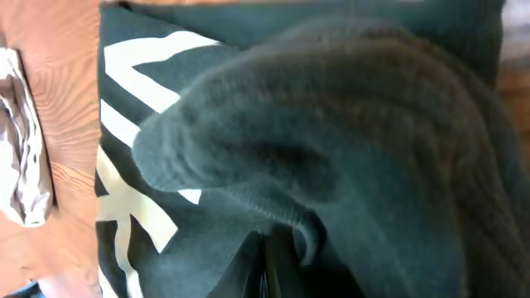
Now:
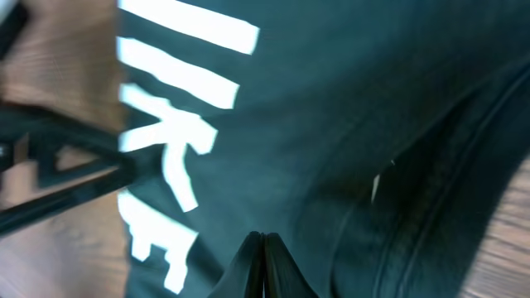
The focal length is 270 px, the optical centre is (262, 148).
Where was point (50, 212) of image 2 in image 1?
moved
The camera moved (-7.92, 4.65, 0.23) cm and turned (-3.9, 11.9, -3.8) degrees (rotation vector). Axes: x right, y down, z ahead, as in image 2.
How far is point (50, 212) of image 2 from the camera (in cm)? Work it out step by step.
Same point in image 1: it moved, so can't triangulate
Depth by eye: about 12.7 cm
